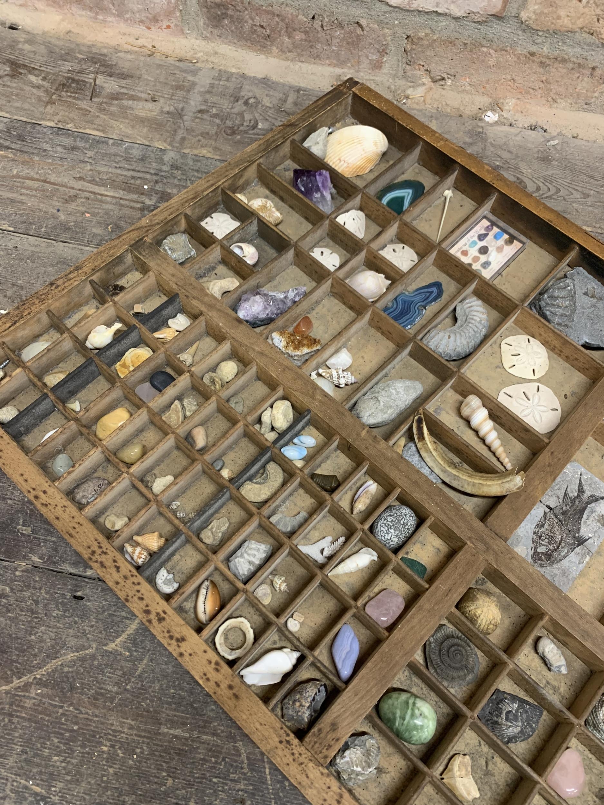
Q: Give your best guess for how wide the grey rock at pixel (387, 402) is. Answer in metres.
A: The estimated width of the grey rock at pixel (387, 402) is 0.028 m.
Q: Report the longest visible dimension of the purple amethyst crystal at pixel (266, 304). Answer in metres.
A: The length of the purple amethyst crystal at pixel (266, 304) is about 0.055 m.
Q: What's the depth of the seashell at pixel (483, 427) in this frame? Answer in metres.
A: In this image, the depth of the seashell at pixel (483, 427) is roughly 0.653 m.
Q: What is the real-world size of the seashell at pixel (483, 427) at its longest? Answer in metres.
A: Based on the photo, the length of the seashell at pixel (483, 427) is estimated at 0.061 m.
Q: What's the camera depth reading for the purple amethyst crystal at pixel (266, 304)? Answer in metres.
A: The camera sees the purple amethyst crystal at pixel (266, 304) at a depth of 0.681 m.
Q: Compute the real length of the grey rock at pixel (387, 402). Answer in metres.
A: The estimate for the length of the grey rock at pixel (387, 402) is 0.052 m.
